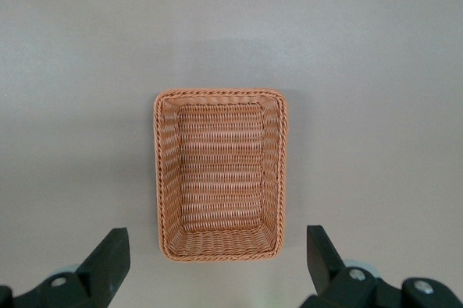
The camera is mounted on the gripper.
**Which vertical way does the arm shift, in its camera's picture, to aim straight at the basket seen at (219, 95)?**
Up.

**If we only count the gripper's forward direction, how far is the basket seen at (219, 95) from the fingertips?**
15.4 inches.

